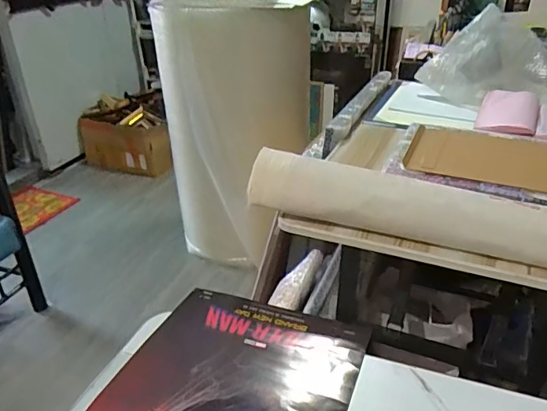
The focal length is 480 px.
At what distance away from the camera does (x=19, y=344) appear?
1570 mm

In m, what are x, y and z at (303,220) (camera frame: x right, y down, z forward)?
(0.051, 0.025, 0.827)

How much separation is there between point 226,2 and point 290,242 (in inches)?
30.75

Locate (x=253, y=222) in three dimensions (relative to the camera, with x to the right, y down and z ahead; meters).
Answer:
(-0.080, 0.067, 1.899)

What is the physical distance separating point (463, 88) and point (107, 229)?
1584mm

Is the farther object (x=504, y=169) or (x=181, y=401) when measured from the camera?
(x=504, y=169)

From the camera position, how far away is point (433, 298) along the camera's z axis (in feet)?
3.463

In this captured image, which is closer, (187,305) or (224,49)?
(187,305)

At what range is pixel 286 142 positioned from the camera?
1859 mm

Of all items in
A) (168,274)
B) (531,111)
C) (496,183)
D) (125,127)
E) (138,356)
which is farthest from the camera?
(125,127)

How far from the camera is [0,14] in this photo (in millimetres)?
2464

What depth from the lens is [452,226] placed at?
0.729 meters

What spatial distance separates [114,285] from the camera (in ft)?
6.092

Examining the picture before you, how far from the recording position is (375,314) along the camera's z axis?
1.060 meters

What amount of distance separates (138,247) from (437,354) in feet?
4.610

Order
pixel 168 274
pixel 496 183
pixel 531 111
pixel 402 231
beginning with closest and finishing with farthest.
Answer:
pixel 402 231, pixel 496 183, pixel 531 111, pixel 168 274

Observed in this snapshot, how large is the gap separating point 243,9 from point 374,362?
1.211 m

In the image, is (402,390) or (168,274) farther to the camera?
(168,274)

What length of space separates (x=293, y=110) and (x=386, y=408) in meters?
1.350

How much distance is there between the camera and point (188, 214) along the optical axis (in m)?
2.037

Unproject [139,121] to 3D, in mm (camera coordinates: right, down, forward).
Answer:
(-738, -461, 2693)

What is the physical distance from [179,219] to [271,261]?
974 mm

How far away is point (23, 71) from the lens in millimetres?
2593
